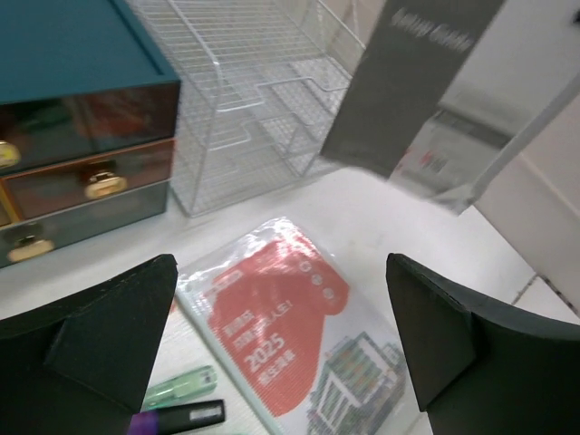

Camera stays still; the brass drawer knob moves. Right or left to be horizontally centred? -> Right
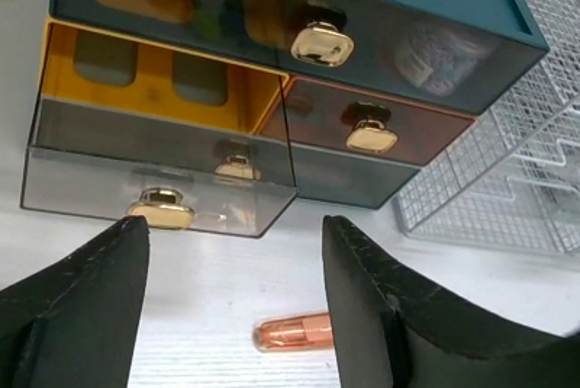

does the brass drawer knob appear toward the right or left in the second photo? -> Left
